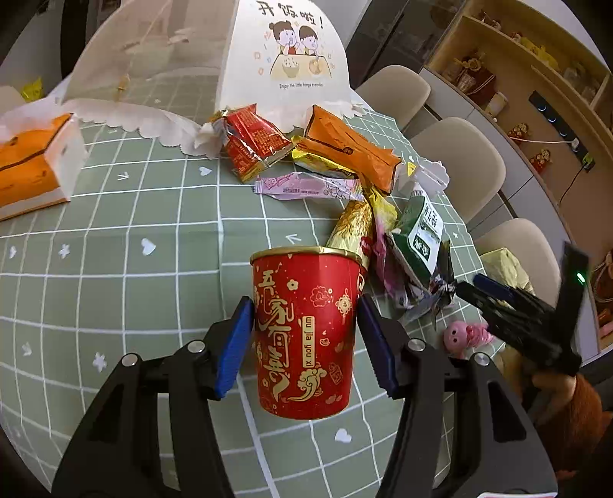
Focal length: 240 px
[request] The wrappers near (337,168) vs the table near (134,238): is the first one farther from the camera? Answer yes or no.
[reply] yes
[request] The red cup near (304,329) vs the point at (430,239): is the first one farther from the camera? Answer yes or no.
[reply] no
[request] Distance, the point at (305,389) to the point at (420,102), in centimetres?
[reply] 128.1 cm
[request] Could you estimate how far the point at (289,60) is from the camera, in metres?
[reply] 0.288 m
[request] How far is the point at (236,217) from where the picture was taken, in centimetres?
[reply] 22.2 cm
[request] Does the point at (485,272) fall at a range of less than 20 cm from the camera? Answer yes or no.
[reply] no
